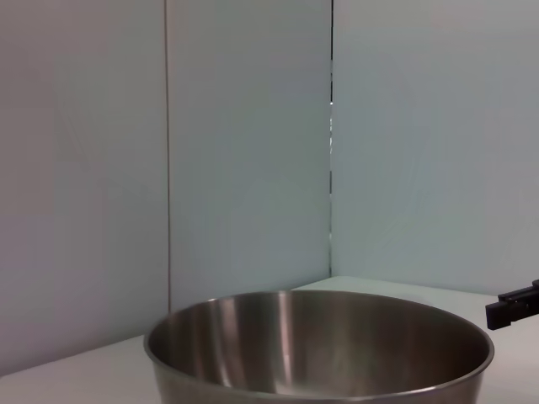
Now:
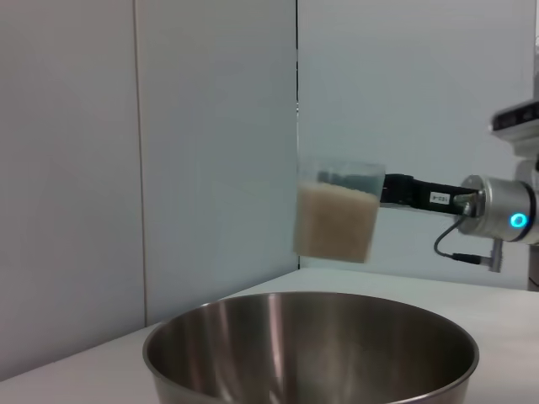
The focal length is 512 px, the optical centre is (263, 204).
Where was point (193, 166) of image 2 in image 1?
[218, 169]
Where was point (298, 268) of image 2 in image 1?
[330, 275]
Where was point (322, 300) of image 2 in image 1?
[334, 299]
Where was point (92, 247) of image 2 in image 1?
[115, 245]
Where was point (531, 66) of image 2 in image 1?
out of view
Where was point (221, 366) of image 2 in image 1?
[227, 362]
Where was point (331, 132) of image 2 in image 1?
[362, 136]
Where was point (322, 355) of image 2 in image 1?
[333, 355]
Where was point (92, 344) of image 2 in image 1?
[114, 342]
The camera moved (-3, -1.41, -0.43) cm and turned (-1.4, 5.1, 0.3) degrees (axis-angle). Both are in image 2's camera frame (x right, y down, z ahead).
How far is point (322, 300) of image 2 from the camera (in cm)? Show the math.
In image 1: (334, 299)
Lens distortion: small
Without the rotation = (334, 299) rotated by (1.4, -5.1, -0.3) degrees = (288, 285)
Shift in x = 288 − 322 = -34 px
Pixels from centre = 288 − 263 = 25 px
Depth = (focal length × move right − pixels from centre × move ahead) / shift = (512 × (-3) − 25 × (-0.43)) / (-34) = (-1536 − (-10.75)) / (-34) = -1525.25 / (-34) = 44.9 cm
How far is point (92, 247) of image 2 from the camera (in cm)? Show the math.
In image 1: (115, 245)
Lens distortion: small
Without the rotation = (115, 245) rotated by (1.4, -5.1, -0.3) degrees = (65, 234)
Shift in x = 65 − 92 = -27 px
Pixels from centre = 65 − 263 = -198 px
Depth = (focal length × move right − pixels from centre × move ahead) / shift = (512 × (-3) − (-198) × (-0.43)) / (-27) = (-1536 − 85.14) / (-27) = -1621.14 / (-27) = 60.0 cm
